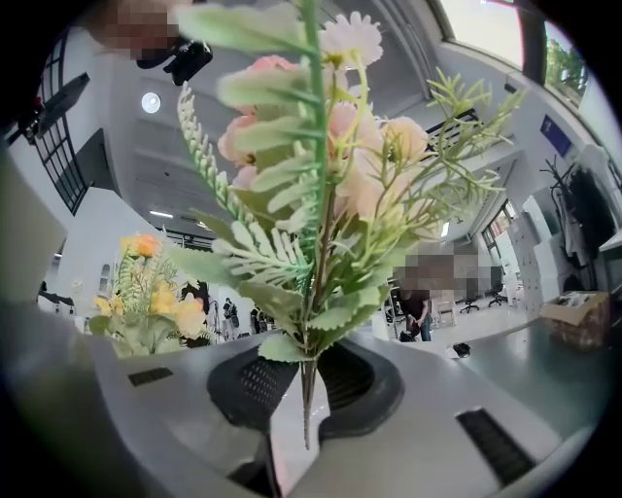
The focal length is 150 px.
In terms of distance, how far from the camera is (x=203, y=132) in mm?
3113

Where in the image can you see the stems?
[305,389]

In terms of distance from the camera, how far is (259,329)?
4.86 metres
